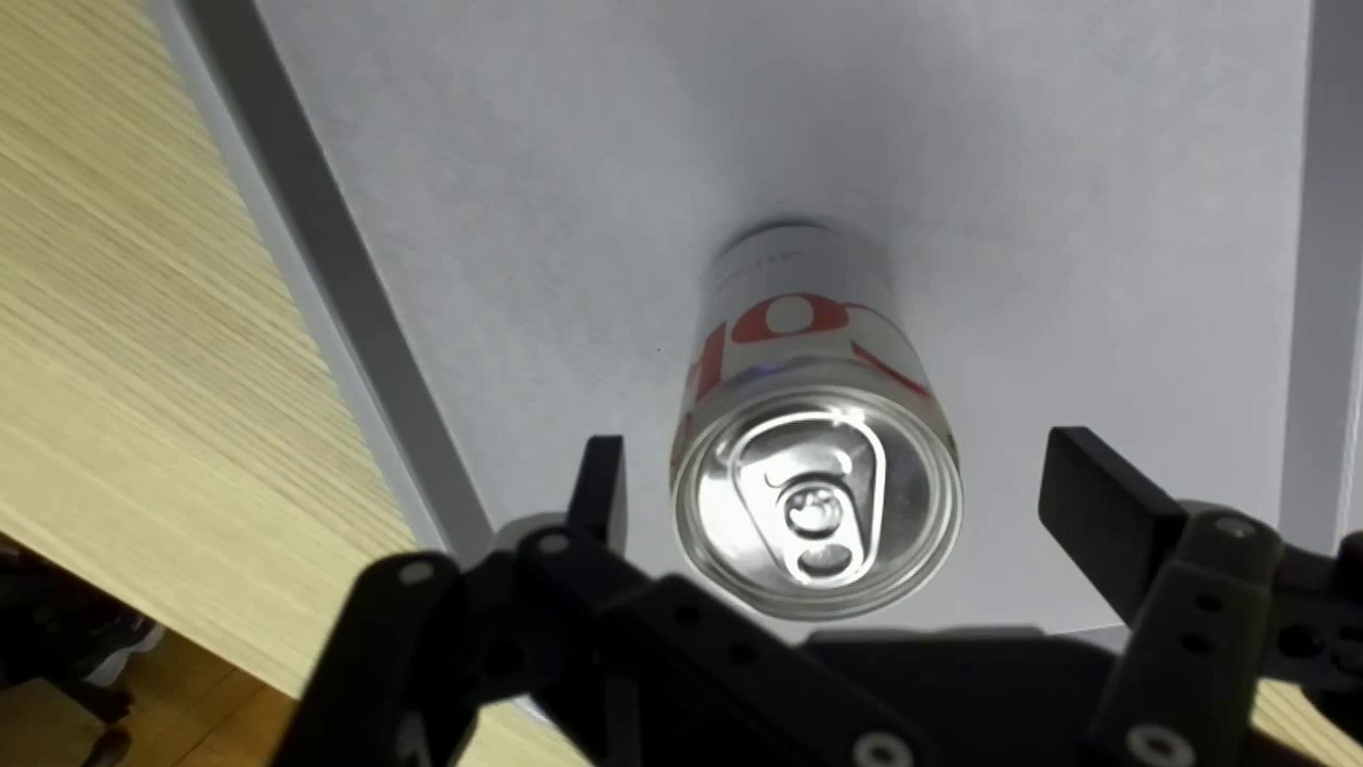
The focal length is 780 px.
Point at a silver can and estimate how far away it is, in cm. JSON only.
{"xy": [814, 415], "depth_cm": 13.8}
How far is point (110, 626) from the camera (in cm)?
122.8
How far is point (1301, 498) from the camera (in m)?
0.247
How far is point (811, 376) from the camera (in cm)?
13.7
